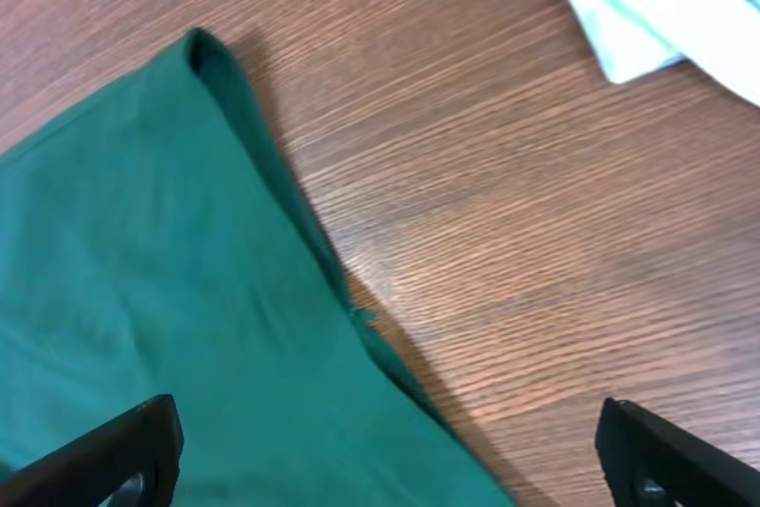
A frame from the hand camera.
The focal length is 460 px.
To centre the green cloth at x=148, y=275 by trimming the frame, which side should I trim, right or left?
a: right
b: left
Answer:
a
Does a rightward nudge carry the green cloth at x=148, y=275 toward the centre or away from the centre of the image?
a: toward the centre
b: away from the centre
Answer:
a
